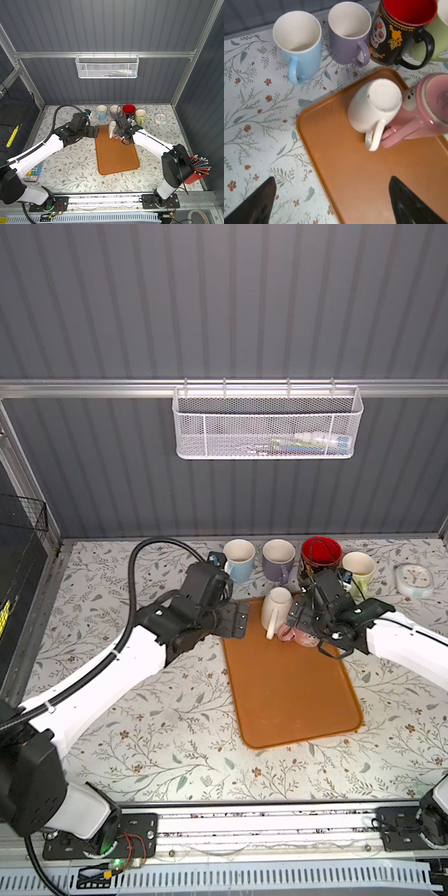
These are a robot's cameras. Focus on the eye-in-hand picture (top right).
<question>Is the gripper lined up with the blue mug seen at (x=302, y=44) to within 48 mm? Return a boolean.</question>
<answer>False</answer>
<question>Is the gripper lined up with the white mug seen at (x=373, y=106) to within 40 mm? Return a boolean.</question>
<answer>False</answer>
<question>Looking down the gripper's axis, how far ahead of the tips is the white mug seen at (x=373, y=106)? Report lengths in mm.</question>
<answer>Along where the gripper points, the separation between its tips and the white mug seen at (x=373, y=106) is 106 mm.</answer>
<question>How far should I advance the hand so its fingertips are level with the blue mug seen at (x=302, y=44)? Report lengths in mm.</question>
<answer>To be level with the blue mug seen at (x=302, y=44), the gripper must still advance 246 mm.</answer>
